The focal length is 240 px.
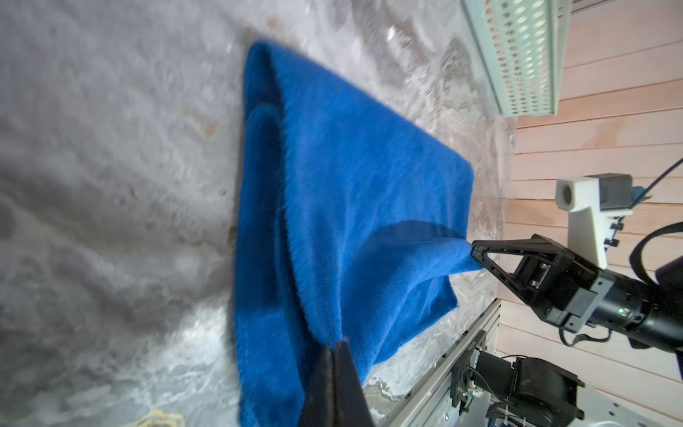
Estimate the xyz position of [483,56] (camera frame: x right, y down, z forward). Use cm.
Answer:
(22.2, -22.8, 35.5)

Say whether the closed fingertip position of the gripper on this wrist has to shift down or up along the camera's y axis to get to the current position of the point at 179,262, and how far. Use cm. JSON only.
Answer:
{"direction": "up", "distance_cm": 3.4}

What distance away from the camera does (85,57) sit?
76mm

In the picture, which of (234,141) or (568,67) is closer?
(234,141)

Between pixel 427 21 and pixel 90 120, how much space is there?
10.75 inches

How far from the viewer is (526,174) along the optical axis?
2.197ft

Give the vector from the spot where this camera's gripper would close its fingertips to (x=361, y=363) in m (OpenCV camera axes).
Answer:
(0.016, 0.023, 0.038)

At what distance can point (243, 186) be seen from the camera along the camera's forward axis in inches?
4.56

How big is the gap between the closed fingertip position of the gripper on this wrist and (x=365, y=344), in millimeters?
50

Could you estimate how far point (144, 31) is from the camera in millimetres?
86

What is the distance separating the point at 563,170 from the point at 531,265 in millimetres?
539

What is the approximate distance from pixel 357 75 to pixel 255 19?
76mm

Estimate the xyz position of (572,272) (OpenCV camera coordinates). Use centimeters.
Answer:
(24.8, 5.0, 24.8)

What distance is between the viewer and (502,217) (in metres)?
0.595

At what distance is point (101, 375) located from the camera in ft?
0.282

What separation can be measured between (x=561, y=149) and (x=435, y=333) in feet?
2.045

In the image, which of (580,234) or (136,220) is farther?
(580,234)

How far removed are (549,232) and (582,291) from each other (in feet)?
1.757

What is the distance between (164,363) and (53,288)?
0.153ft

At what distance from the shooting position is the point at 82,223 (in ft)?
0.260

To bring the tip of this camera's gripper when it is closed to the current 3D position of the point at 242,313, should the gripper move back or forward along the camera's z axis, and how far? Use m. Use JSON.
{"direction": "forward", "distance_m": 0.026}

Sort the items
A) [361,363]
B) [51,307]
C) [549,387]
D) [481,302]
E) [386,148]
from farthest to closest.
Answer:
[481,302]
[549,387]
[386,148]
[361,363]
[51,307]

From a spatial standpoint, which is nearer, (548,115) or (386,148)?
(386,148)

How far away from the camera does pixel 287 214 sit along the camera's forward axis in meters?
0.120

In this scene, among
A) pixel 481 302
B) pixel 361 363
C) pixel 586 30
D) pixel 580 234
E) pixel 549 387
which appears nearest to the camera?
pixel 361 363

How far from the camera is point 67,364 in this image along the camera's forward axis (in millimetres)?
80

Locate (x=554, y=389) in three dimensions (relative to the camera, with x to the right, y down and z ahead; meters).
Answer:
(0.351, 0.252, 0.380)
